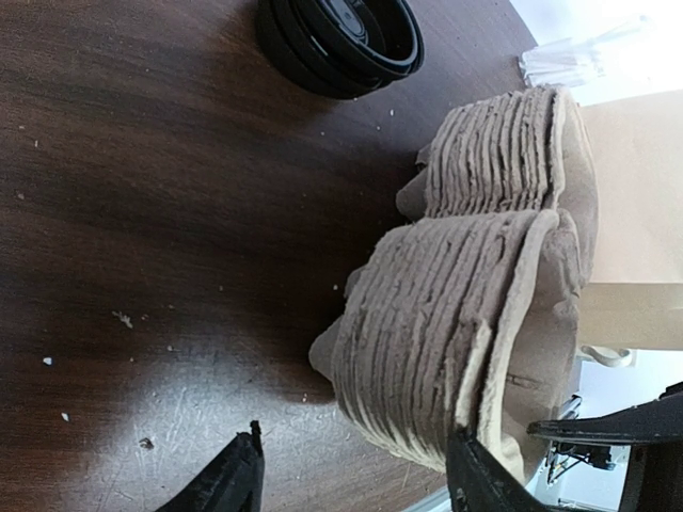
1. Where does the paper bag at column 635, row 203 sit relative to the end effector, in its frame, along all three axes?
Right 20.6cm, up 4.3cm, forward 14.6cm.
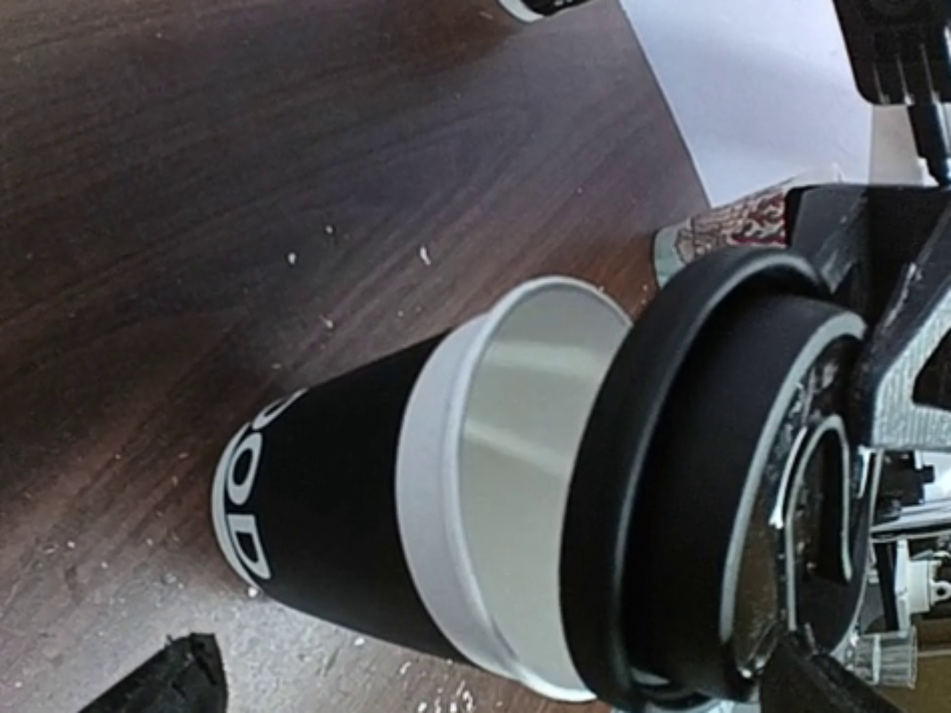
2. Where does the cup at column 339, row 509 sit relative to the end effector, in its frame, along all three axes?
Left 3.1cm, up 0.1cm, forward 4.0cm.
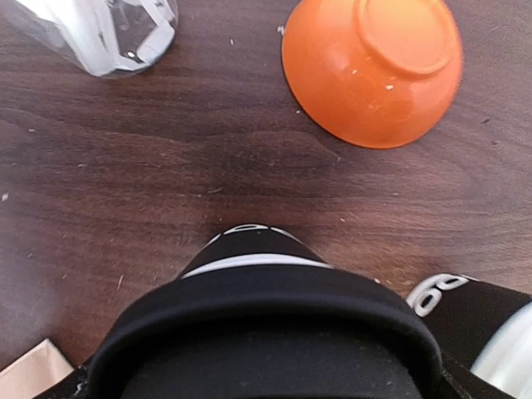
3. Where does the glossy orange bowl at column 372, row 58 sit relative to the end effector, in its frame, along all three axes?
Right 5.1cm, up 8.3cm, forward 8.9cm.
